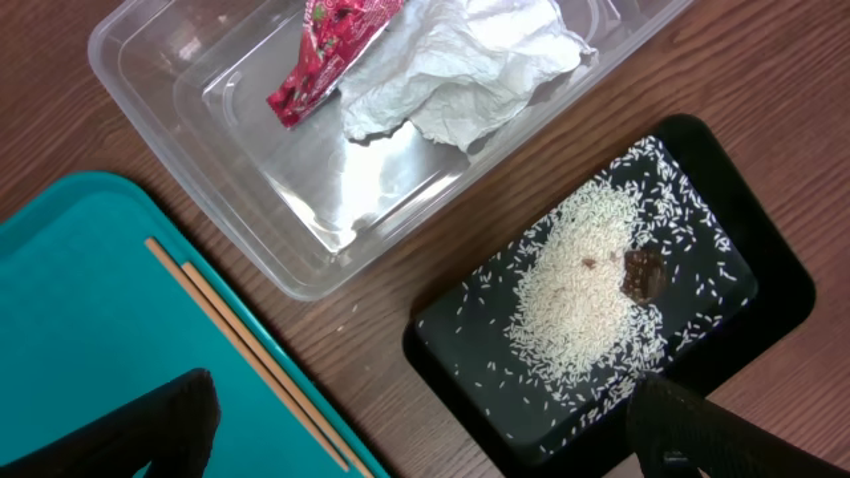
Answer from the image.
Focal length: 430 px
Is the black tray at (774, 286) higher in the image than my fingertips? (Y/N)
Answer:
Y
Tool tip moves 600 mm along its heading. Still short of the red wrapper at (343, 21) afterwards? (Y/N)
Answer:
N
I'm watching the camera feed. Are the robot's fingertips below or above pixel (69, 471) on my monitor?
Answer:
above
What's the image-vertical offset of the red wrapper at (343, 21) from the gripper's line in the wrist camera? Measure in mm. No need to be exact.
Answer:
83 mm up
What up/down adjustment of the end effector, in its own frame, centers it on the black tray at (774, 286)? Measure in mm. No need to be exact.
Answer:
108 mm down
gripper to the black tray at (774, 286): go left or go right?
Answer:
right
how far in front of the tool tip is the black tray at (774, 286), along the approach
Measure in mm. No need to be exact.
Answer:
about 228 mm
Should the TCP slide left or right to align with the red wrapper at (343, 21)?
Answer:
left
